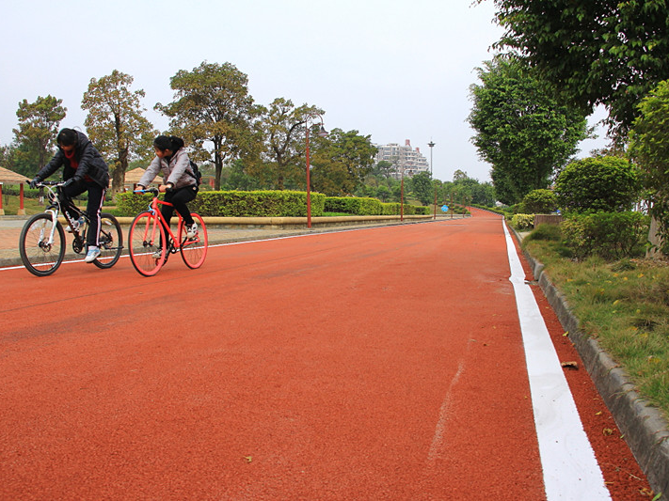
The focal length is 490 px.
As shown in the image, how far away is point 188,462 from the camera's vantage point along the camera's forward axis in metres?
2.00

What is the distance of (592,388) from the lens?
2930mm

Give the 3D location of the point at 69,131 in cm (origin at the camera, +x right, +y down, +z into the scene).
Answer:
(-357, -161, 653)

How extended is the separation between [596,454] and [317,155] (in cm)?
4433

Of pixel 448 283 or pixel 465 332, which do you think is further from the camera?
pixel 448 283

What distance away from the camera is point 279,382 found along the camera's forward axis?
2900 millimetres

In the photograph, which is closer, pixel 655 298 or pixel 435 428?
pixel 435 428

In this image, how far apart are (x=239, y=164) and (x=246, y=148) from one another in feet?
24.6

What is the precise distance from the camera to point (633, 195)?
9897 mm

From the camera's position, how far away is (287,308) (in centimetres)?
487

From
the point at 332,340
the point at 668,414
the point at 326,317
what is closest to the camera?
the point at 668,414

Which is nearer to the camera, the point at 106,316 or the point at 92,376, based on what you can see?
the point at 92,376

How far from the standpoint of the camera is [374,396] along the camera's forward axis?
273 centimetres

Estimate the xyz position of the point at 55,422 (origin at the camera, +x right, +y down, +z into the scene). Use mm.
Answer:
(-1332, 823, 2317)

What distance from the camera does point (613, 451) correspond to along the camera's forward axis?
2.19 metres

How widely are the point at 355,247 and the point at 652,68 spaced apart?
22.6 ft

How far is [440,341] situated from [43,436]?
2.73 metres

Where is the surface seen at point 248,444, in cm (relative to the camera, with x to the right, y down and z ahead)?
(-38, 86, 217)

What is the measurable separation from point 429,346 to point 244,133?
34472 mm

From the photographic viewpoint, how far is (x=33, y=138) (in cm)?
5417

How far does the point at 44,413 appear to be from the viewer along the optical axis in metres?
2.42

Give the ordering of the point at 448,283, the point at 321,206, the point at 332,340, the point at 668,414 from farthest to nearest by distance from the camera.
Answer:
the point at 321,206
the point at 448,283
the point at 332,340
the point at 668,414

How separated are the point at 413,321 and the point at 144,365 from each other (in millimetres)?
2363
